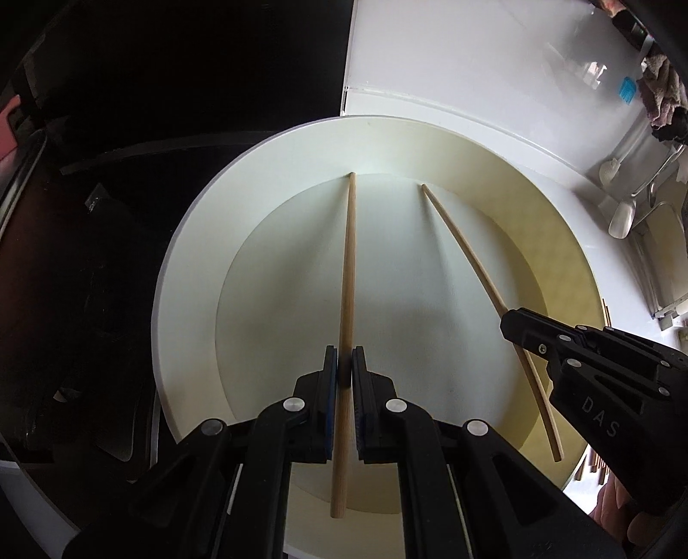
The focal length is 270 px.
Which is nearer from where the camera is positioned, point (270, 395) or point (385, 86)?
point (270, 395)

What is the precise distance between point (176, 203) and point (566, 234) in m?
0.357

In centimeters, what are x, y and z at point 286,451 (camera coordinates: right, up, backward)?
(-1.5, -4.2, -5.8)

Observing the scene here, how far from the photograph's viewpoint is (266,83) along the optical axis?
0.199 meters

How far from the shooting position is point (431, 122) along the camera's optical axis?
29.5cm

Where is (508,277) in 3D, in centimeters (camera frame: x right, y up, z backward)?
(13.9, 0.9, -19.3)

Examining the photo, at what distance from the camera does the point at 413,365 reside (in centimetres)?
15.6

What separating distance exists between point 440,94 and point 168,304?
37.1cm

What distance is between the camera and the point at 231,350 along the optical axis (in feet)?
0.489

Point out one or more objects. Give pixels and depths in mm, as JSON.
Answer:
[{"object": "wooden chopstick", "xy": [348, 258], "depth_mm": 162}, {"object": "large round white basin", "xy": [189, 241], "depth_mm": 122}]

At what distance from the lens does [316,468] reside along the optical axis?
0.124 meters

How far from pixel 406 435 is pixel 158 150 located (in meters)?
0.391

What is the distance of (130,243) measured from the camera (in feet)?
0.579

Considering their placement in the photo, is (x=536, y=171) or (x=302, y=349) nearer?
(x=302, y=349)

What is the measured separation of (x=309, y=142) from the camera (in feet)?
0.556

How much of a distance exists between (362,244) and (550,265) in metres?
0.168

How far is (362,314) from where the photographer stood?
0.167 metres

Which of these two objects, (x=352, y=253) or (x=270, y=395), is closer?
(x=270, y=395)
